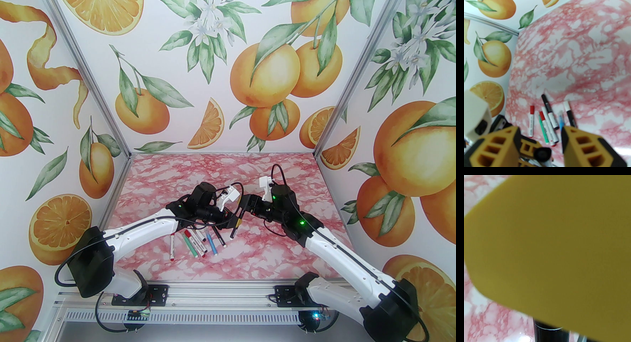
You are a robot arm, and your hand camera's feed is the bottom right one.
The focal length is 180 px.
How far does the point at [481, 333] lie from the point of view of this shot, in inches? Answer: The distance from the camera to the point at [481, 333] is 9.2 in.
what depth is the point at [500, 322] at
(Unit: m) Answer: From the viewpoint of this photo, the point at [500, 322] is 0.258 m away.
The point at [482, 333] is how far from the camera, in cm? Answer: The distance from the camera to the point at [482, 333] is 23.4 cm.
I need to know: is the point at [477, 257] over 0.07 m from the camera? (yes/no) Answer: No
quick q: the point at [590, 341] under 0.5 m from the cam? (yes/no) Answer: Yes
